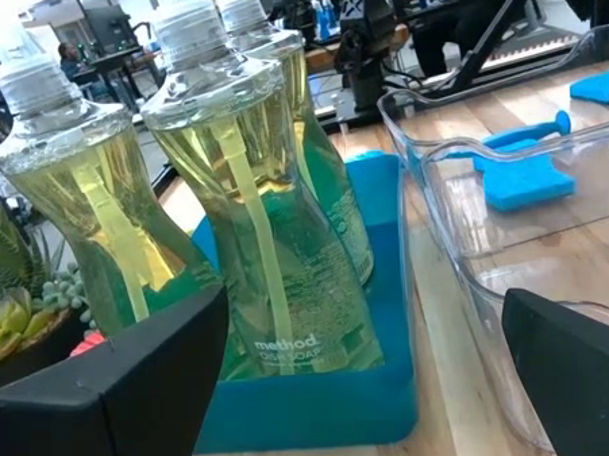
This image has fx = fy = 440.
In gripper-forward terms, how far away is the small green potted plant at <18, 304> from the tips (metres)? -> 0.200 m.
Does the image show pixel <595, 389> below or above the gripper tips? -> Pixel <595, 389> appears below the gripper tips in the image.
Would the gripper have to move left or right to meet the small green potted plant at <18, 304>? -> Confirmed: left.
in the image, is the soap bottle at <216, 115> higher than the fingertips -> Yes.
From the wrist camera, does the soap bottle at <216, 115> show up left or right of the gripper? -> Left, judging by the image.
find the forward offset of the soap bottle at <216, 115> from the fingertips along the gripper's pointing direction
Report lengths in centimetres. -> Roughly 7.6 cm ahead of the tips.
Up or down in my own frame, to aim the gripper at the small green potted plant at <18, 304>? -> The gripper should go down.
